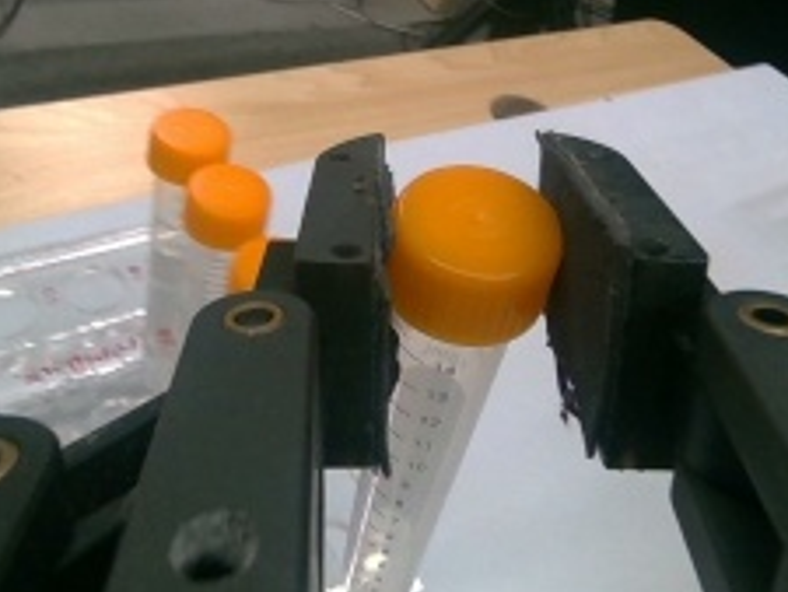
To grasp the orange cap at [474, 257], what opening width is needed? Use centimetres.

2 centimetres

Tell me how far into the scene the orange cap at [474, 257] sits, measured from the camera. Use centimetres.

9 centimetres

